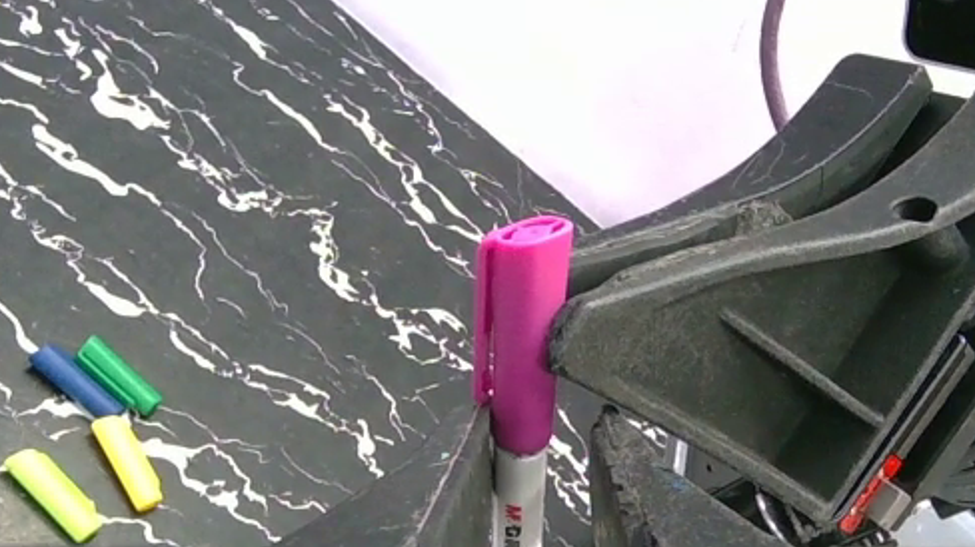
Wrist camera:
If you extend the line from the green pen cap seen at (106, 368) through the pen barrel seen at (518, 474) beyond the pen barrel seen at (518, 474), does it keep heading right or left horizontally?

right

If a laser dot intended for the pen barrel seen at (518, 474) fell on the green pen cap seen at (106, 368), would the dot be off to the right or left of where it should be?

left

